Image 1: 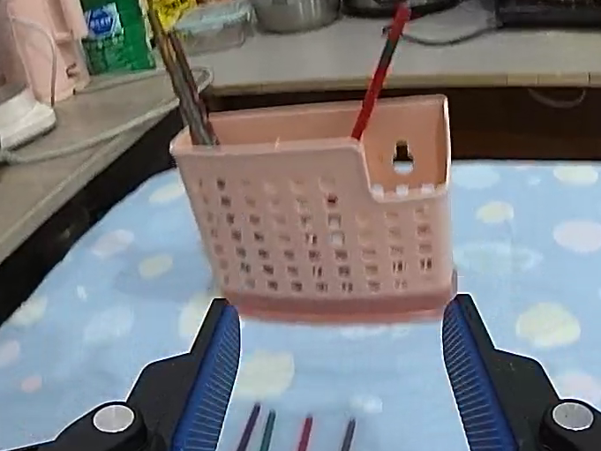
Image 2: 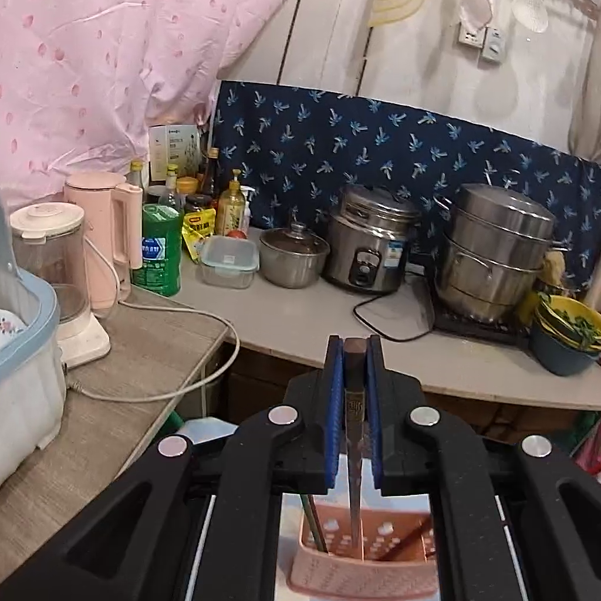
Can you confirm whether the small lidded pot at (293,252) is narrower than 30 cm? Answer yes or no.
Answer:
Yes.
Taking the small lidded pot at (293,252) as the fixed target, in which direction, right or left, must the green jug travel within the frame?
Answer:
right
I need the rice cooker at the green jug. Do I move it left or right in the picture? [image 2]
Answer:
left
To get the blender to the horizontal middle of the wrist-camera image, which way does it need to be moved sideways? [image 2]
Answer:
right
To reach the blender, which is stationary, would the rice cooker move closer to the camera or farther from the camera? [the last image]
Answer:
closer
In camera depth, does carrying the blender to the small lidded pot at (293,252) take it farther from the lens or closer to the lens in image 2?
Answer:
farther
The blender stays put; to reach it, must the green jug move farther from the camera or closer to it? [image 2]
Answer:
closer
